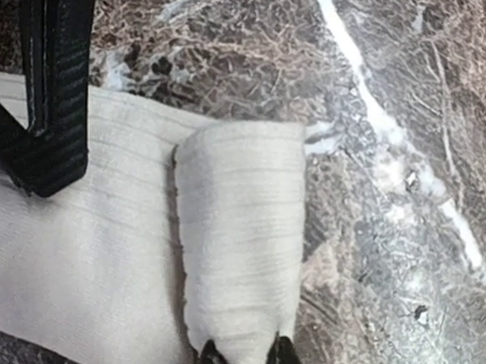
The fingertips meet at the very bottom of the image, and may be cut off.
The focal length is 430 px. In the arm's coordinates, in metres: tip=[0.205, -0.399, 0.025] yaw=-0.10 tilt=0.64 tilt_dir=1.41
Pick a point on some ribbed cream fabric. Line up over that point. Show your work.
Ribbed cream fabric: at (73, 271)
Going straight down, the gripper lands at: (249, 355)
Gap right in the image ~ -0.046 m
Gap up in the image ~ 0.019 m
Image right, in the arm's axes = (cos(yaw), sin(yaw)) = (cos(-0.10), sin(-0.10)) = (0.995, -0.100)
Image up, in the arm's axes = (-sin(yaw), cos(yaw)) = (0.100, 0.995)
Move = gap right * image right + gap up * image up = -0.046 * (0.995, -0.100) + 0.019 * (0.100, 0.995) = (-0.044, 0.024) m
New position = tip + move = (0.205, -0.399) + (-0.044, 0.024) = (0.161, -0.375) m
Distance to move = sqrt((-0.044)**2 + 0.024**2) = 0.050 m
Lined up before the move (within 0.02 m)? 0.050 >= 0.02, so no
